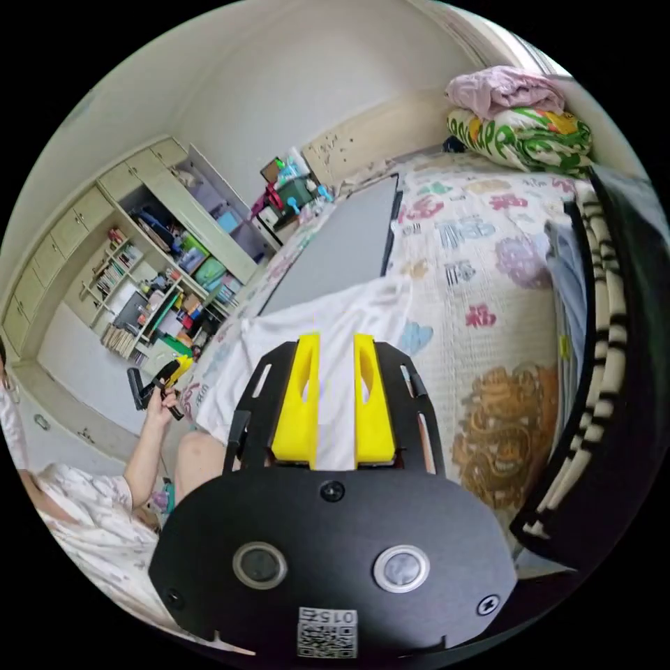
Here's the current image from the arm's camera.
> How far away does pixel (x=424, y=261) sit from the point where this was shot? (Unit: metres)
About 0.617 metres.
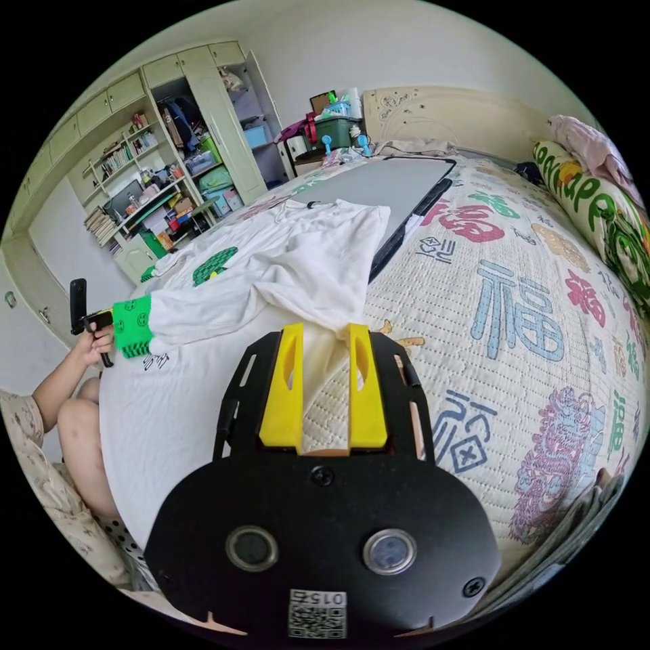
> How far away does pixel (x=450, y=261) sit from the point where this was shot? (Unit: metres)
About 0.284 metres.
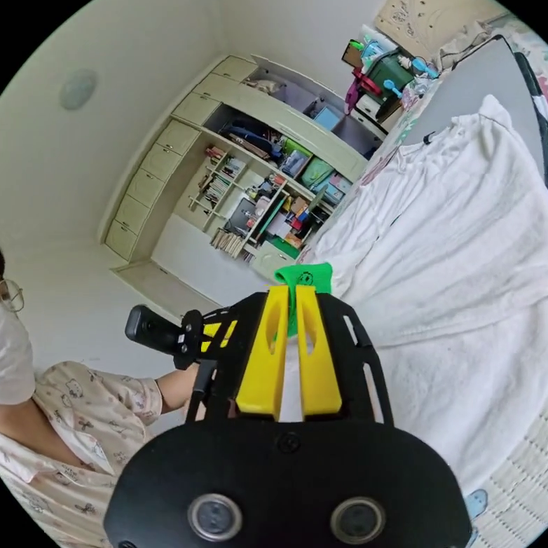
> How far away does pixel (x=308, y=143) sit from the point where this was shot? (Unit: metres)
About 2.925 metres.
